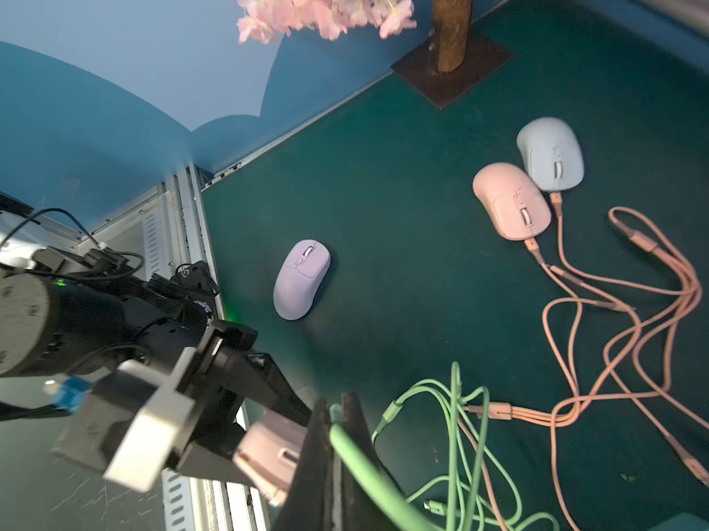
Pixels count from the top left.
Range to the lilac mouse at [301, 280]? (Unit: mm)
407 millimeters
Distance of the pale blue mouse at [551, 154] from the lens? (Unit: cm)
39.8 centimeters
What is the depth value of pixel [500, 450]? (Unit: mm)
330 millimeters
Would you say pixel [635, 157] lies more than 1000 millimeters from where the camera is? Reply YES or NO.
NO
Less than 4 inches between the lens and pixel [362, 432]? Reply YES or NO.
YES
